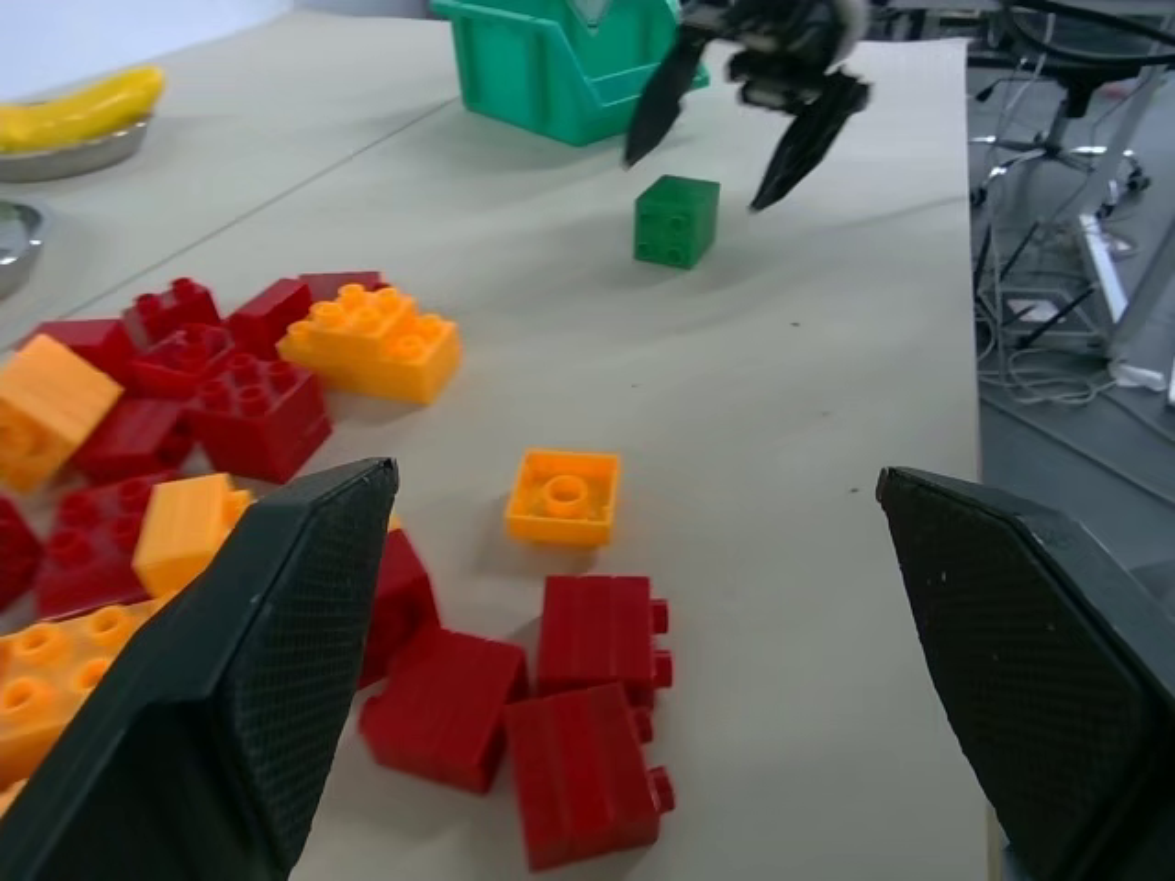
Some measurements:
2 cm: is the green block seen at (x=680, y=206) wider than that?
yep
